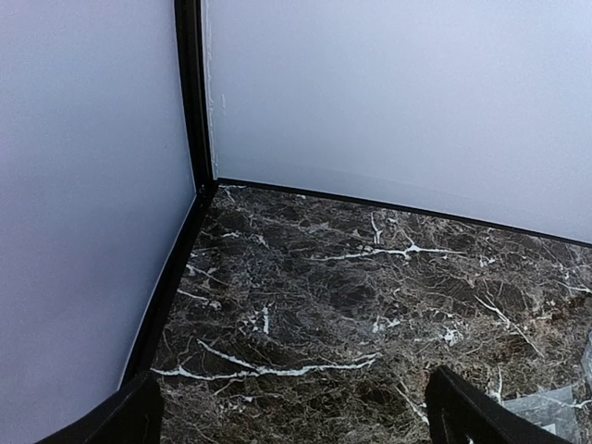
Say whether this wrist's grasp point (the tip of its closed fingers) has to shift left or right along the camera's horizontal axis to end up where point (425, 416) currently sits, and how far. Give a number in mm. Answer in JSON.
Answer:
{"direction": "right", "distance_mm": 170}

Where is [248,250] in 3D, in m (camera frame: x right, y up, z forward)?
(-0.060, -0.041, 0.479)

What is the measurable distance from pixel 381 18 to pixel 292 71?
0.510ft

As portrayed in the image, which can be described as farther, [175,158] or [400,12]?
[175,158]

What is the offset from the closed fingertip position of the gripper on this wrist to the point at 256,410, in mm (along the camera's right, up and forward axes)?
(-39, -162, 230)

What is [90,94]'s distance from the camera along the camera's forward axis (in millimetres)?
240

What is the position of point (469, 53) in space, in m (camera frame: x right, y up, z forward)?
(0.267, 0.250, 0.368)

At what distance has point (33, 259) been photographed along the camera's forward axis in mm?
194

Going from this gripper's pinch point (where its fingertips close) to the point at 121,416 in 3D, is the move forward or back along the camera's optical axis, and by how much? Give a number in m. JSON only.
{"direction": "back", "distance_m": 0.025}

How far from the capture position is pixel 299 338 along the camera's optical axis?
1.280ft

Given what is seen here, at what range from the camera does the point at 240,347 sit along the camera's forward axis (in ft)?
1.230

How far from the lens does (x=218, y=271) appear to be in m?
0.448

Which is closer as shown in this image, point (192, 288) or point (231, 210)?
point (192, 288)

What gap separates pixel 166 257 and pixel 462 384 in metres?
0.462

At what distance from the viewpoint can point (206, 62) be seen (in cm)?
44.4

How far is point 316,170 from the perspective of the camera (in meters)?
0.566

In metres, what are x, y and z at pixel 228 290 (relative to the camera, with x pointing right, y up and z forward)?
(-0.082, -0.093, 0.429)

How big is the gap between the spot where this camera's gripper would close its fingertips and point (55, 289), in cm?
24.3

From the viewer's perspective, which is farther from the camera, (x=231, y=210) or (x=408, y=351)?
(x=231, y=210)

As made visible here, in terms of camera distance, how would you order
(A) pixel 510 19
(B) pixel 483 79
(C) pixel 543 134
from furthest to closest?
(C) pixel 543 134, (B) pixel 483 79, (A) pixel 510 19

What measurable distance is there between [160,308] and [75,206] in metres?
0.205

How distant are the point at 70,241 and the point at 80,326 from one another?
87 millimetres

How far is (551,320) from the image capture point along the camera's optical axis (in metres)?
0.412

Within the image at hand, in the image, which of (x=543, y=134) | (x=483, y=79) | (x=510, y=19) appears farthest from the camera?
(x=543, y=134)

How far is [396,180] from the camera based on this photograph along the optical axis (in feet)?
1.823

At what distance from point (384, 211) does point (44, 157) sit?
0.516m

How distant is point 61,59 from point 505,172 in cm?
67.0
